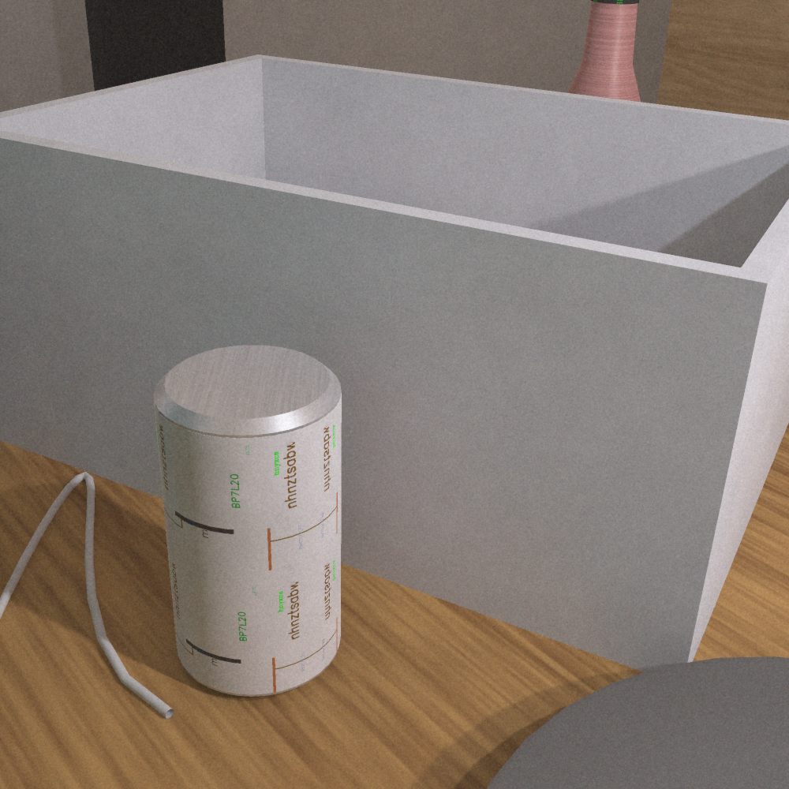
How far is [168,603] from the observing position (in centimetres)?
43.5

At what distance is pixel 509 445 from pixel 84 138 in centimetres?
30.7

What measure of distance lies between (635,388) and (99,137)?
34.7cm

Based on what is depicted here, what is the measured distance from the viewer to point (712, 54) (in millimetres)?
2368

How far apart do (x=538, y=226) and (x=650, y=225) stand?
0.228 feet

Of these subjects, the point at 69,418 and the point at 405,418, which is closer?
the point at 405,418

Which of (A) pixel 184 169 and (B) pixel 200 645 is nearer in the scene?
(B) pixel 200 645

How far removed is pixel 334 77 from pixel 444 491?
1.118ft

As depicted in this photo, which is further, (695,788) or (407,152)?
(407,152)

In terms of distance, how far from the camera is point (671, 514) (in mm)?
371

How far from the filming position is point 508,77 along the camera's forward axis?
3563 millimetres

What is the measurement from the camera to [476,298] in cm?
37.4

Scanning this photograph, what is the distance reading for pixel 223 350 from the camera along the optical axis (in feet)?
1.240

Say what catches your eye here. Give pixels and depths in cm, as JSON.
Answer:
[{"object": "can", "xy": [252, 515], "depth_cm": 34.5}]

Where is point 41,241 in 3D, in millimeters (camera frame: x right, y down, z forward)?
(-166, -72, 475)

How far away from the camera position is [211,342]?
44.8 centimetres

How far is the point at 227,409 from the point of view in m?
0.337

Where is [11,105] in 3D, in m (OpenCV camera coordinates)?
(-1.130, -0.853, 2.979)
